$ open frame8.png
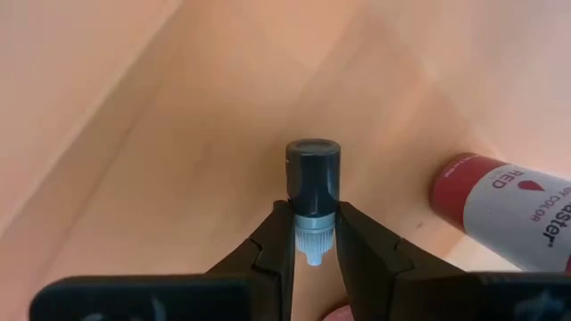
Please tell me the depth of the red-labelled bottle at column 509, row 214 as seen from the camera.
about 4.1 in

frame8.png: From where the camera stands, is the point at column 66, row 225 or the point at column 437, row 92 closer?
the point at column 66, row 225

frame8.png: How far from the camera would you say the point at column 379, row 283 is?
about 2.6 in

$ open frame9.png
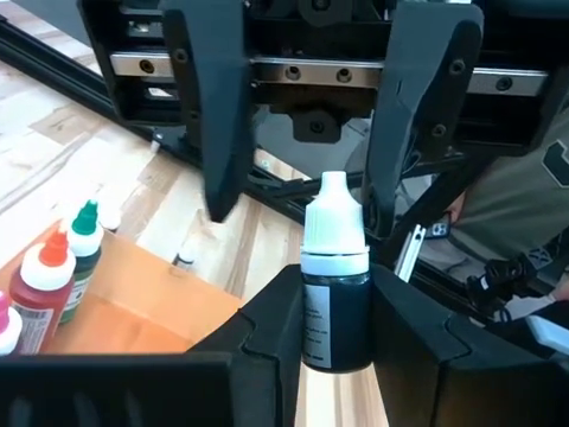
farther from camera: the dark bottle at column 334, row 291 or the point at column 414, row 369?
the dark bottle at column 334, row 291

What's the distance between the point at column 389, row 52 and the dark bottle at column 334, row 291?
about 3.2 in

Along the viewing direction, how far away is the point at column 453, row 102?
about 5.5 in

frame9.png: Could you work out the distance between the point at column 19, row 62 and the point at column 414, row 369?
about 25.6 in

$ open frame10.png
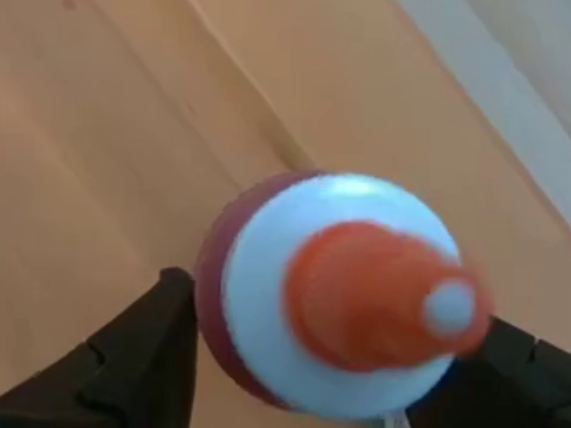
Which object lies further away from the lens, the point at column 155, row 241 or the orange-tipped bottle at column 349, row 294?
the point at column 155, row 241

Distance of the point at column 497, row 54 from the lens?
about 7.4 in

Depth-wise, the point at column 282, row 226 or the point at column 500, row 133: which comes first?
the point at column 282, row 226

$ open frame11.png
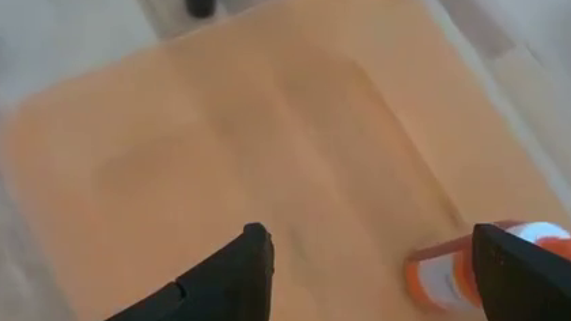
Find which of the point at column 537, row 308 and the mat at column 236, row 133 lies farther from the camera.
the mat at column 236, row 133

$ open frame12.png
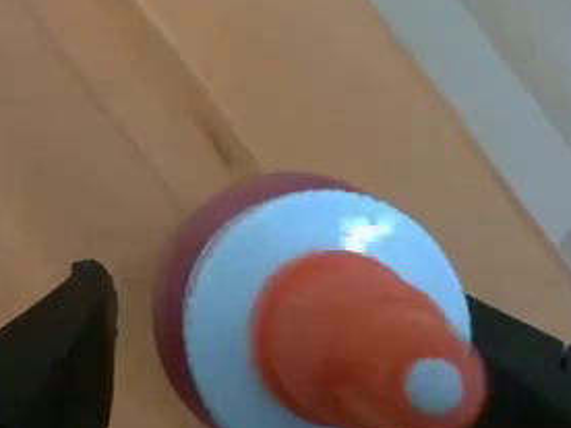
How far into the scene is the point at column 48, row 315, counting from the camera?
about 3.2 in

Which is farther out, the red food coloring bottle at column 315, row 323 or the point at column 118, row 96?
the point at column 118, row 96

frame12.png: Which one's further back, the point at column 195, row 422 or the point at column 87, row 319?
the point at column 195, row 422

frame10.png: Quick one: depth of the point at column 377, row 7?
about 7.0 in

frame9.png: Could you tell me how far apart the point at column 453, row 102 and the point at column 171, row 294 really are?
about 11.3 in

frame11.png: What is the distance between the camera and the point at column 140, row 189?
about 9.3 in

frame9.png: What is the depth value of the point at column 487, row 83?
about 5.7 in

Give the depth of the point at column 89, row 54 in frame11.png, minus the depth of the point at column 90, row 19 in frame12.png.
3.9 in

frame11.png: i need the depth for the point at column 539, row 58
about 11.2 in

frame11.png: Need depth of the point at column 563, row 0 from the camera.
about 11.9 in

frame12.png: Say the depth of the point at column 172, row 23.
about 6.4 in

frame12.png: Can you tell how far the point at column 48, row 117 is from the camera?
about 6.0 in

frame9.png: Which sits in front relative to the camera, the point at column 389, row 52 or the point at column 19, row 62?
the point at column 389, row 52

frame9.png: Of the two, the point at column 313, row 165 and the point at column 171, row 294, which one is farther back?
the point at column 313, row 165

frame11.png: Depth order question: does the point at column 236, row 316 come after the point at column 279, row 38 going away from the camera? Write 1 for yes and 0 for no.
0

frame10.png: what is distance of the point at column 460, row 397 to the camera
about 3.1 in

